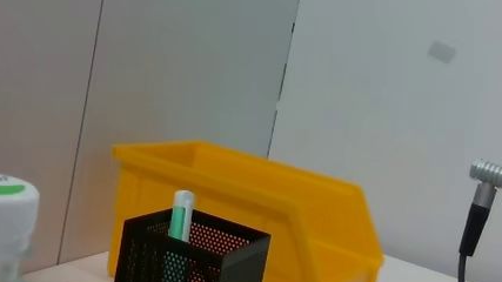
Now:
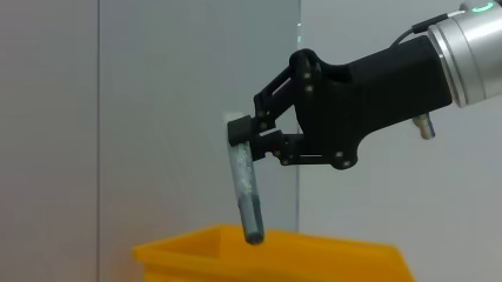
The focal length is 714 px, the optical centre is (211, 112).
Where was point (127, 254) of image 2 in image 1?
[105, 151]
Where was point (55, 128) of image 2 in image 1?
[57, 16]
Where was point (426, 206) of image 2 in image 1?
[392, 158]
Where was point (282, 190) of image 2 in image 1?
[259, 121]
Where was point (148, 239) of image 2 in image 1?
[127, 141]
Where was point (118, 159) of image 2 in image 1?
[111, 58]
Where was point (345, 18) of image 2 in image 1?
out of view
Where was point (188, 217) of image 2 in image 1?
[167, 128]
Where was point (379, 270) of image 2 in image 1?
[340, 205]
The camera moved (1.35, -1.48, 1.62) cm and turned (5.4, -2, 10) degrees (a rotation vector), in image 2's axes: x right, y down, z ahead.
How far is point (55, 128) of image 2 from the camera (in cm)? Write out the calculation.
Match in image 1: (57, 16)
Lens distortion: small
Without the rotation = (57, 16) rotated by (-5.4, 2, -10) degrees = (75, 110)
Disparity in x = 75 - 55 = 20 px
Pixels from centre = 75 - 211 = -136 px
Depth = (focal length * move right - pixels from centre * move ahead) / disparity = (714 * 1.35 - (-136) * 1.62) / 20 = (963.9 - (-220.32)) / 20 = 1184.22 / 20 = 59.2 cm
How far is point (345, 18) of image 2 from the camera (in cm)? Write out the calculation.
Match in image 1: out of view, so can't triangulate
Depth by eye ≈ 95.1 cm
